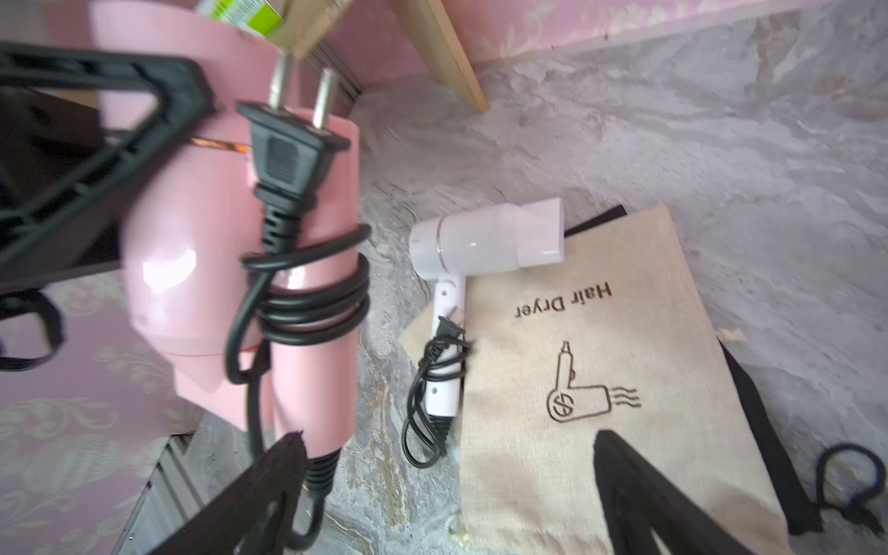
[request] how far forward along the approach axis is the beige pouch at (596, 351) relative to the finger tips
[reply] The beige pouch at (596, 351): 14.6cm.
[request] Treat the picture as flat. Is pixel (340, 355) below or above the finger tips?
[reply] Pixel (340, 355) appears above the finger tips in the picture.
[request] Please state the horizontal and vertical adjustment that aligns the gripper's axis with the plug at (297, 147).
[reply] Move the gripper 5.1cm left and 7.6cm up.
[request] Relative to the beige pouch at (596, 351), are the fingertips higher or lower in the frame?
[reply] The fingertips are lower in the frame.
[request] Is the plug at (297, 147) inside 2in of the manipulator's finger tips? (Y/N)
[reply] N
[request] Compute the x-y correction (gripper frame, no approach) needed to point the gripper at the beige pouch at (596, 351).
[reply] The gripper should go 12.7cm right and 8.5cm down.
